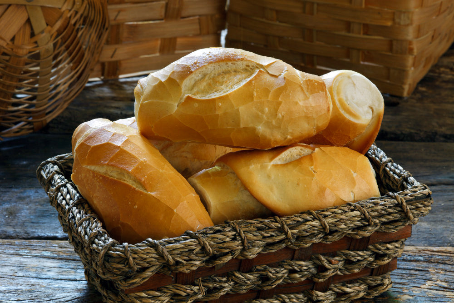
From the lens, the basket rim is about 44 cm away.
From the lens, the pile of bread rolls is about 49 cm away.
From the lens, the bread roll seen at (232, 100) is about 47 cm away.
